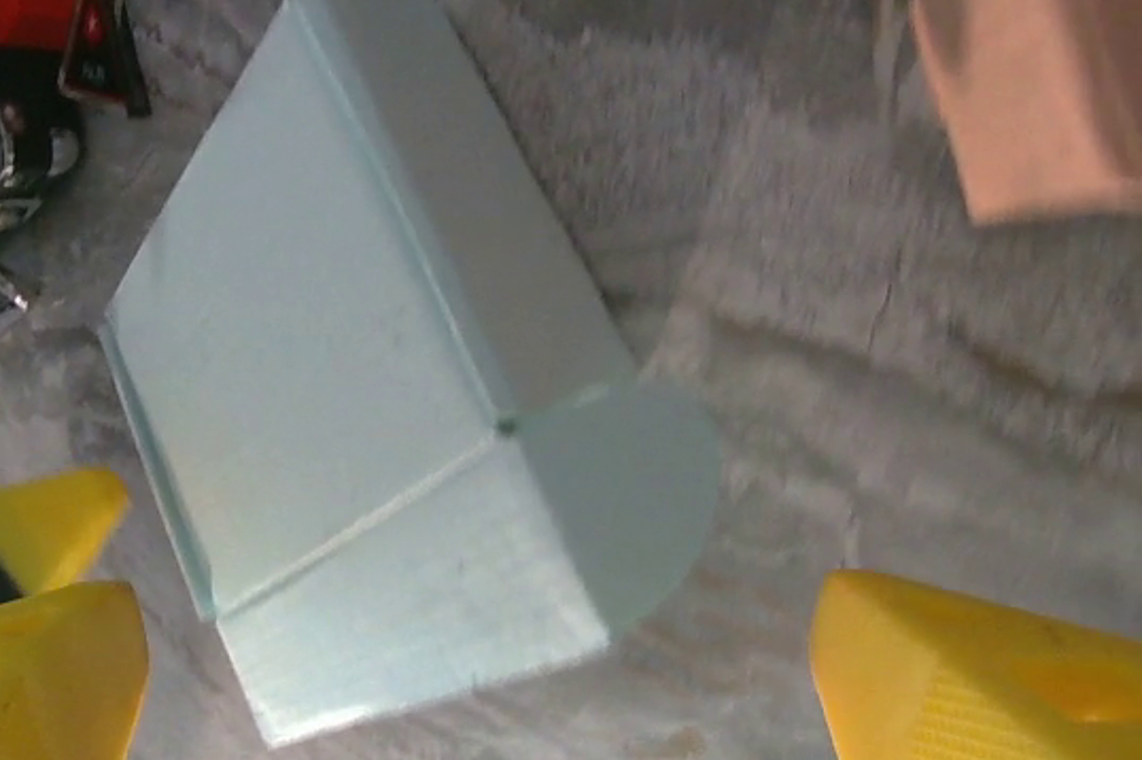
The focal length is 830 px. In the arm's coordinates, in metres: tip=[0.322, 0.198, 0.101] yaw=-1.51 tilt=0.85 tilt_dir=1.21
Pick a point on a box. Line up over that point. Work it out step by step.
Box: at (340, 344)
Spot straight below the gripper: (808, 448)
Error right in the image ≈ -0.079 m
Error up in the image ≈ 0.017 m
Image right, in the arm's axes = (cos(yaw), sin(yaw)) = (cos(-1.51), sin(-1.51)) = (0.061, -0.998)
Image up, in the arm's axes = (-sin(yaw), cos(yaw)) = (0.998, 0.061)
Move = error right × image right + error up × image up = -0.079 × (0.061, -0.998) + 0.017 × (0.998, 0.061) = (0.012, 0.080) m
Goal = tip + move = (0.322, 0.198) + (0.012, 0.080) = (0.334, 0.278) m
Distance to move = √(0.012² + 0.080²) = 0.081 m
Already lined up (within 0.02 m)? 0.081 ≥ 0.02, so no
